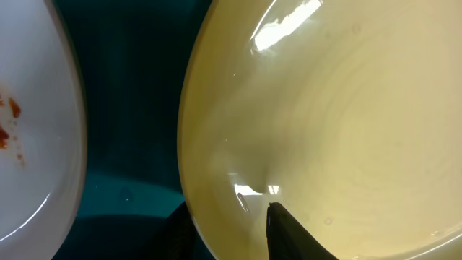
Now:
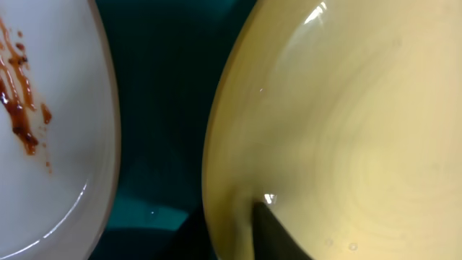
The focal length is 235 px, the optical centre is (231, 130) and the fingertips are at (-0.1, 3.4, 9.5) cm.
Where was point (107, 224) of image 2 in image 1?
[78, 212]
